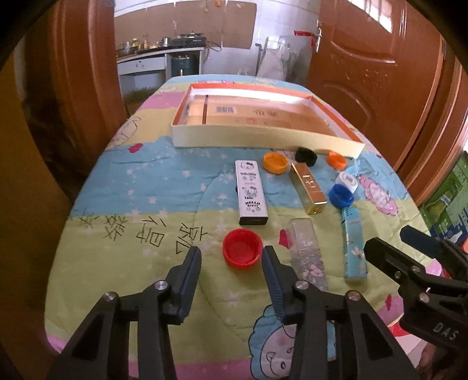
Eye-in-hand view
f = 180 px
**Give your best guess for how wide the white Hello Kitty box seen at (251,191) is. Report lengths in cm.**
about 2.6 cm

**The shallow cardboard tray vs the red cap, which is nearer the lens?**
the red cap

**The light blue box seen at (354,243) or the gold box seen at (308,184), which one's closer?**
the light blue box

